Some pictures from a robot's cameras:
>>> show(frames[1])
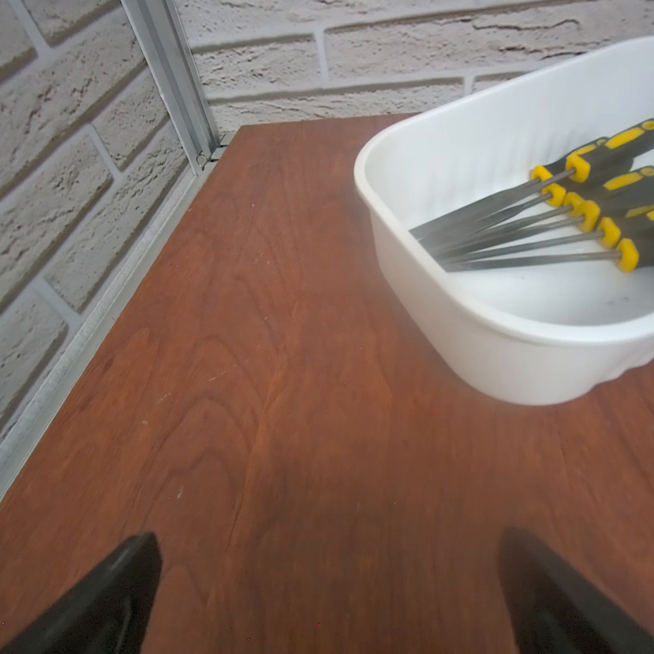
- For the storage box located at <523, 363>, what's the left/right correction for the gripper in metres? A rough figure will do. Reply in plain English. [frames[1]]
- Close to 0.08 m right.
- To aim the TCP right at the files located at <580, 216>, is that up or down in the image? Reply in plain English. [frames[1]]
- It's up.
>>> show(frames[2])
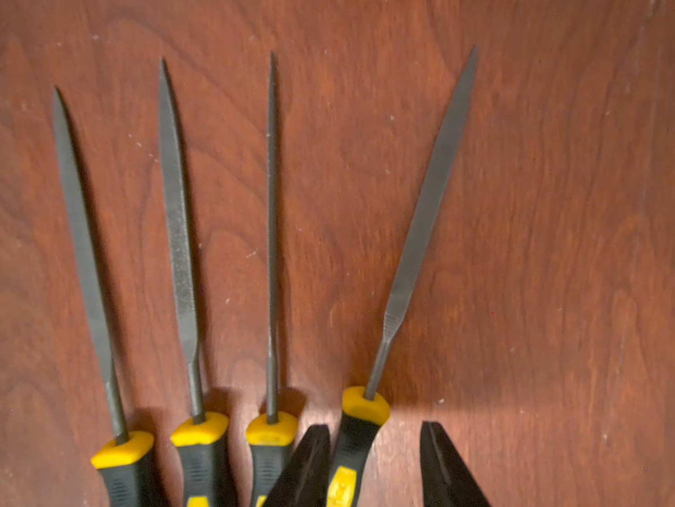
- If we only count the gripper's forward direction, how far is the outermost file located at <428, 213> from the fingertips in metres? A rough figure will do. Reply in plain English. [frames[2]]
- Around 0.04 m to go.
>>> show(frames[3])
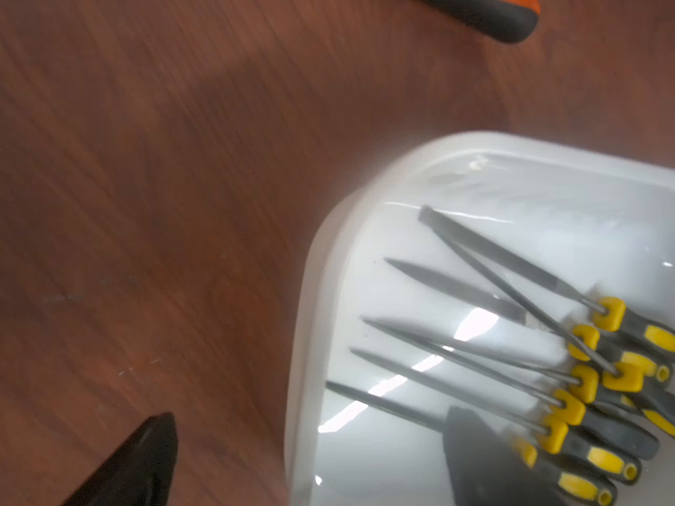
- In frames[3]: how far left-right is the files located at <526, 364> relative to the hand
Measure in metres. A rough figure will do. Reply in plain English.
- It comes to 0.11 m right.
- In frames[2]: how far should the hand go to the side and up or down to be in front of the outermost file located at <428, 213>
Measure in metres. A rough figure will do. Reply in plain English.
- It needs 0.01 m right and 0.06 m up.
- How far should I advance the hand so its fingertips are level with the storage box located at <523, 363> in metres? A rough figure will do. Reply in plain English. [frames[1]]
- About 0.06 m, forward only.
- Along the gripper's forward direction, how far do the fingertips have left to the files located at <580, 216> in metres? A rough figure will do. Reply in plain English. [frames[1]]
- 0.18 m along the approach axis.
